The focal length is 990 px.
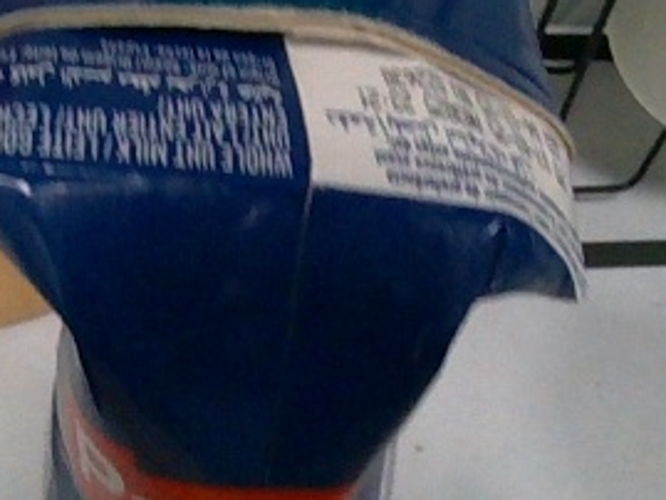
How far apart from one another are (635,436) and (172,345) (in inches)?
10.54

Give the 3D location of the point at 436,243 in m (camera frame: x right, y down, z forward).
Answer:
(0.008, 0.000, 0.082)

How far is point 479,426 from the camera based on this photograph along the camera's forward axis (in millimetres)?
311

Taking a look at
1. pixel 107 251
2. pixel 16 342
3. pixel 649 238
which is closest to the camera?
pixel 107 251

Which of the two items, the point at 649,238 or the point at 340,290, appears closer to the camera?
the point at 340,290

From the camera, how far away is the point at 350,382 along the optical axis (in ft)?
0.276

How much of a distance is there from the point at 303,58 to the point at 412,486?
0.724 feet

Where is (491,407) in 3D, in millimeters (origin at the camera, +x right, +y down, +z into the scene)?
(50, 50, 317)

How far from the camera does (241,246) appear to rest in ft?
0.257

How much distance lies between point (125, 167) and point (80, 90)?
10 millimetres

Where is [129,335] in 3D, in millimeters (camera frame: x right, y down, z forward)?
(-17, 7, 79)

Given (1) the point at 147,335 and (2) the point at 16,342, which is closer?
(1) the point at 147,335

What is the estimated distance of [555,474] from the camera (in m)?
0.304

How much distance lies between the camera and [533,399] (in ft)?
1.060

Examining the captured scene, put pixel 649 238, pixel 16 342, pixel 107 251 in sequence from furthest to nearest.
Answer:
pixel 649 238 > pixel 16 342 > pixel 107 251

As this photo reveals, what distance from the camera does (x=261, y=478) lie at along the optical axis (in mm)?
86

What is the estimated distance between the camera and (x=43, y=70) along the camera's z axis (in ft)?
0.275

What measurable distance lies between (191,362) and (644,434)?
0.269m

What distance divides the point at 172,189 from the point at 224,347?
0.55 inches

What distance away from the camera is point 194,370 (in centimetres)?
8.1

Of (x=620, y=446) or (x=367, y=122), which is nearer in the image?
(x=367, y=122)

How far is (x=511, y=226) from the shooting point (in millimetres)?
86
